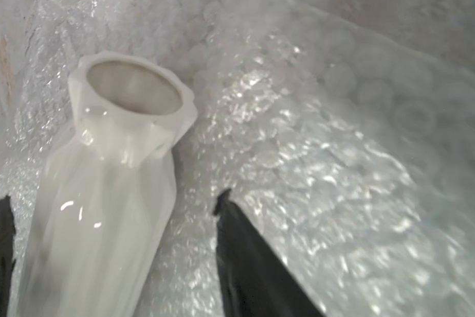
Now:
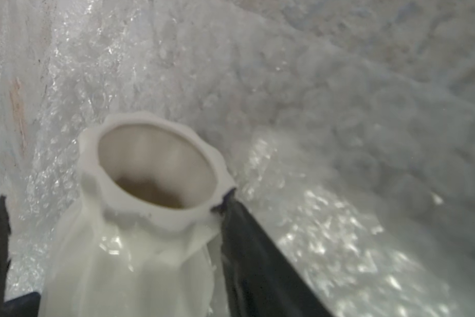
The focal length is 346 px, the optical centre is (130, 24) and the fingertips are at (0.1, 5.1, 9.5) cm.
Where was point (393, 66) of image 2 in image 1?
out of view
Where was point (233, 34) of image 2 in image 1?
out of view
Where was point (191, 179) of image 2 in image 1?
[151, 96]
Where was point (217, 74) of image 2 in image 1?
[166, 8]
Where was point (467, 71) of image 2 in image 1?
out of view
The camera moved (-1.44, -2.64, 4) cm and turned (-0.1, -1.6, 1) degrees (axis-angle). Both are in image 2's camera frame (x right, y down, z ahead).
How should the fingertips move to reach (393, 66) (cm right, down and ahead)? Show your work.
Match in image 1: out of view, so can't triangulate
Depth by eye ≈ 9.5 cm
Right of the camera = (x - centre x) * depth / focal length = (393 - 130) * 9.5 / 346 = 7.2 cm
Down from the camera = (y - centre y) * depth / focal length = (66 - 24) * 9.5 / 346 = 1.2 cm
From the fingertips = (right, down, depth) - fingertips = (7.2, 1.2, 9.5) - (0.1, 5.1, 9.5) = (7.1, -3.9, 0.0) cm
Would closing now pinch that exact spot? no
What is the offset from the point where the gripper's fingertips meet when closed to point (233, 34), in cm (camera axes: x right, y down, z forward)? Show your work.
Match in image 1: out of view, so can't triangulate
Depth by eye ≈ 12.8 cm
Right of the camera = (x - centre x) * depth / focal length = (233 - 130) * 12.8 / 346 = 3.8 cm
Down from the camera = (y - centre y) * depth / focal length = (34 - 24) * 12.8 / 346 = 0.4 cm
From the fingertips = (right, down, depth) - fingertips = (3.8, 0.4, 12.8) - (0.1, 5.1, 9.5) = (3.7, -4.7, 3.3) cm
Would closing now pinch that exact spot? no
